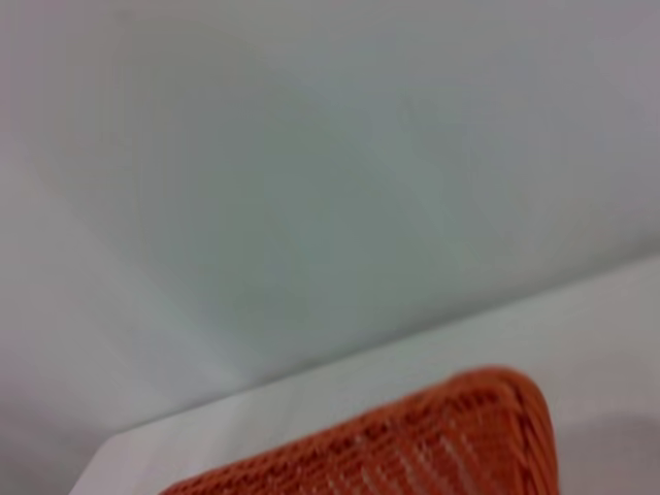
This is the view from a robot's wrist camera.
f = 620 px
In camera coordinates, point (630, 362) has a depth of 33.4 cm.
Of the bench at (608, 330) and point (143, 337), the more remote from the camera is point (143, 337).
Point (222, 274) sits 52.0 cm from the camera.
The distance from point (327, 406) to point (222, 274) is 14.0 cm.
Point (166, 74) has a depth from the camera of 39.3 cm.
